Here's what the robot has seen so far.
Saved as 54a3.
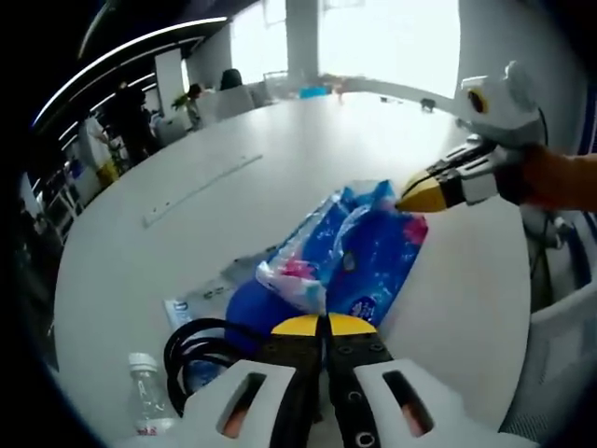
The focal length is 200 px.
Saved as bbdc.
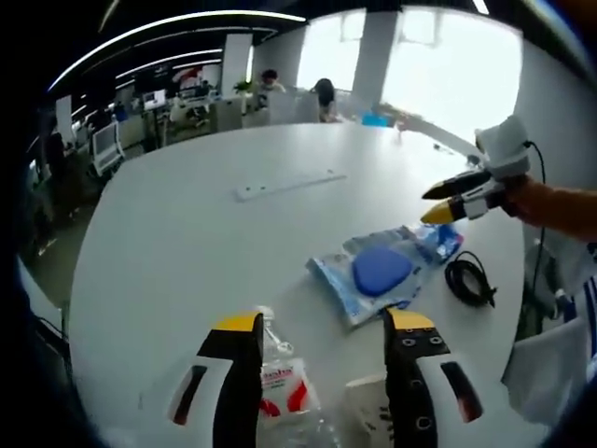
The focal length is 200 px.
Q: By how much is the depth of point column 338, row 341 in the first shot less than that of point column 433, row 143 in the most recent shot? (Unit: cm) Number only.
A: 124.9
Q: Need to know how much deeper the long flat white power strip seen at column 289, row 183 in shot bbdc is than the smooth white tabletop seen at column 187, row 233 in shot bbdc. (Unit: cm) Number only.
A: 15.9
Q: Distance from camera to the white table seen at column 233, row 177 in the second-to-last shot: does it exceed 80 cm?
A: no
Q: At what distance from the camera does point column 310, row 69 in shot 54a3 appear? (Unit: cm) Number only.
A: 207.5
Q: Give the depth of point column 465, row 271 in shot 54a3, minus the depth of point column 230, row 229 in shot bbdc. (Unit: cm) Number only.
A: -12.9
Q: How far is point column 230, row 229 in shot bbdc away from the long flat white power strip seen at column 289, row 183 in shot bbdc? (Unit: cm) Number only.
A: 19.2
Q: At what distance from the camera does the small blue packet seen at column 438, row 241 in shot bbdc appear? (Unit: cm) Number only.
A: 32.2
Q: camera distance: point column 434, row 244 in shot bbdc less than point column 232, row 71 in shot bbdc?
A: yes
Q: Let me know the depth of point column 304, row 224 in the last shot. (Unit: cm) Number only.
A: 35.4
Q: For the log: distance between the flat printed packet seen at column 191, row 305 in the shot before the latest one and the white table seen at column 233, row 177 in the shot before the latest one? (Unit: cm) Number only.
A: 26.5
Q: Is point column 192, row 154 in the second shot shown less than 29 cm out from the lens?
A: no
